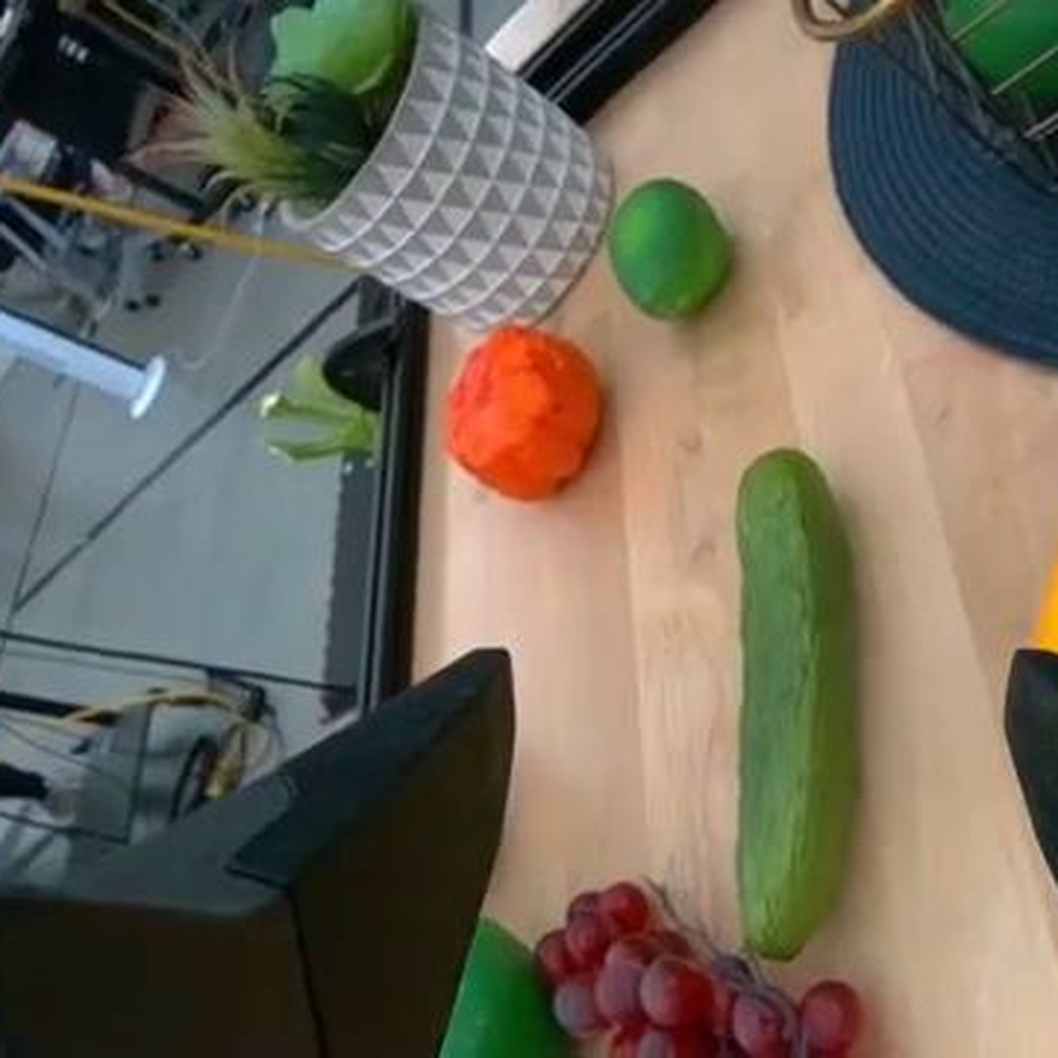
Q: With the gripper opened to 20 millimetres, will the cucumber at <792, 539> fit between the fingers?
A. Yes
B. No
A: B. No
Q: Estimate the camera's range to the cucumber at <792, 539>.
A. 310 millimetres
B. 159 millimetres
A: A. 310 millimetres
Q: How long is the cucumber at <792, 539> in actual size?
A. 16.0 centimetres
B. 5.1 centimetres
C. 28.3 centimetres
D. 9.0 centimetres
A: A. 16.0 centimetres
